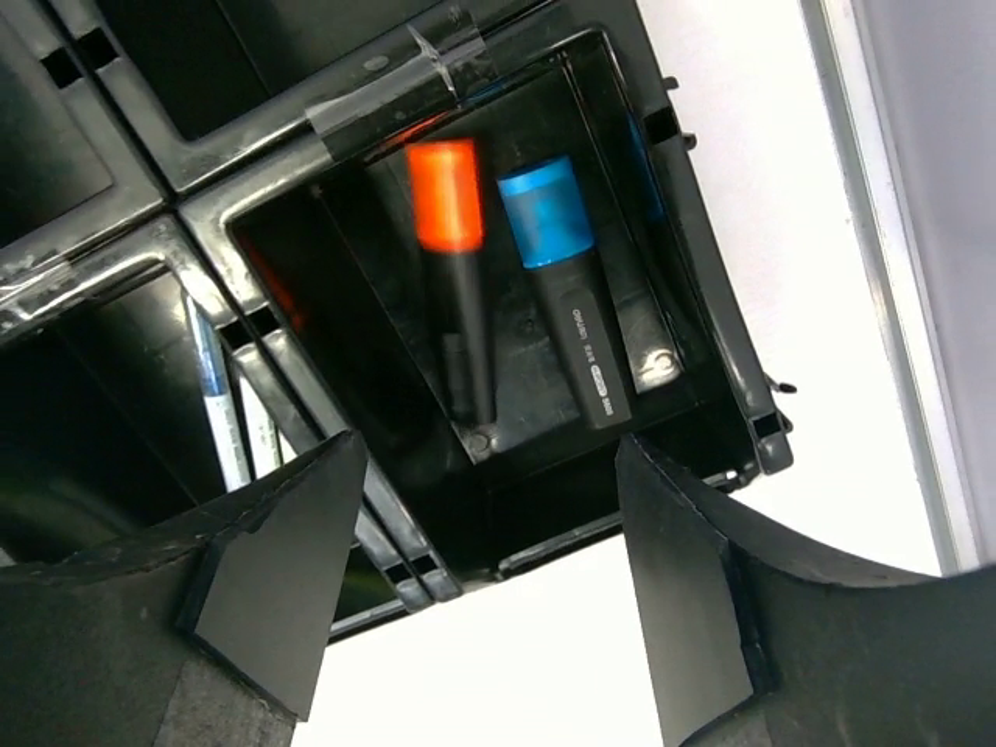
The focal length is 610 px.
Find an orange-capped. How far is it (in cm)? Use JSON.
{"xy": [441, 167], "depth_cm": 20.3}
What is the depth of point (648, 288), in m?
0.239
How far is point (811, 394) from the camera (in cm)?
26.6
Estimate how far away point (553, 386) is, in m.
0.253
